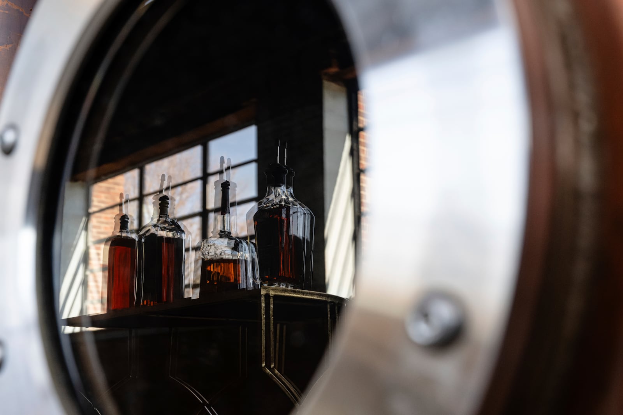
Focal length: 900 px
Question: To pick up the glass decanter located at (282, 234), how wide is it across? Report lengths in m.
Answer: 0.11

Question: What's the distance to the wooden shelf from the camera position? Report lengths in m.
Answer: 1.72

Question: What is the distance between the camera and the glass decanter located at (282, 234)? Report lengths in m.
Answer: 1.84

